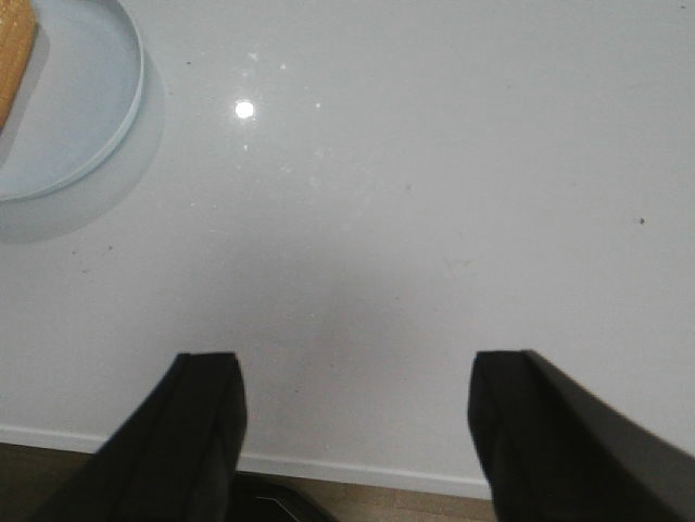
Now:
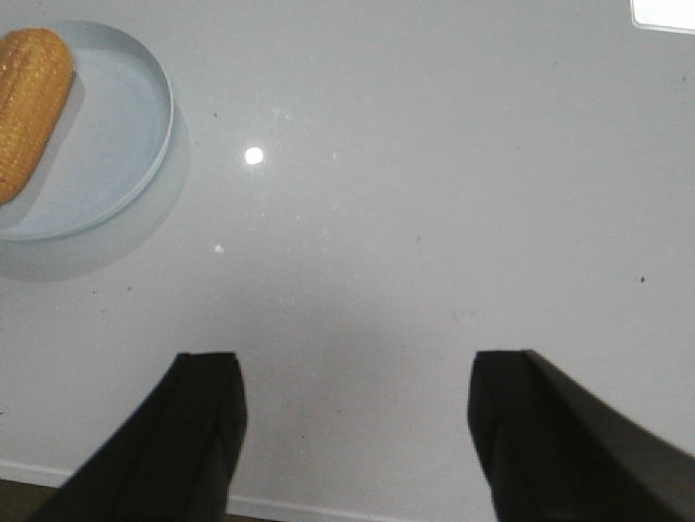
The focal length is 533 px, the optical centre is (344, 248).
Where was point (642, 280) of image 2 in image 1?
[641, 221]
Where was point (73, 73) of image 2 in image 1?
[36, 24]
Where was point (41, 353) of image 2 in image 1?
[23, 319]
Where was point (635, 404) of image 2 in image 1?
[633, 345]
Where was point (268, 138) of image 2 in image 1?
[247, 86]
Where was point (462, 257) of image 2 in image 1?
[454, 204]
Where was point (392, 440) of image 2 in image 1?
[387, 392]
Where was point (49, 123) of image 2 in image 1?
[14, 77]
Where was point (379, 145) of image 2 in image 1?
[365, 89]
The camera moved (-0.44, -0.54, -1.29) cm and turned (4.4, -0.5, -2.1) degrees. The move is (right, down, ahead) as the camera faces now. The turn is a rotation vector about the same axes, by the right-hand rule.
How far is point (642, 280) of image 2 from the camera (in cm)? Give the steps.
Match in image 1: (641, 221)
Lens distortion: small
Corrected for the turn = (641, 221) rotated by (-4.4, 0.5, 2.1) degrees = (647, 273)
Disparity in y = 273 − 280 = -7 px, too small to triangulate
Estimated depth ≈ 36.5 cm
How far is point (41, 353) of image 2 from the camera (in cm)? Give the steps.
Match in image 1: (23, 319)
Lens distortion: small
Corrected for the turn = (23, 319) rotated by (-4.4, 0.5, 2.1) degrees = (22, 349)
Disparity in x = 22 − 41 = -19 px
Pixels from centre = 22 − 344 = -322 px
Depth = (focal length × move right − pixels from centre × move ahead) / disparity = (533 × (-0.44) − (-322) × (-1.29)) / (-19) = (-234.52 − 415.38) / (-19) = -649.9 / (-19) = 34.2 cm
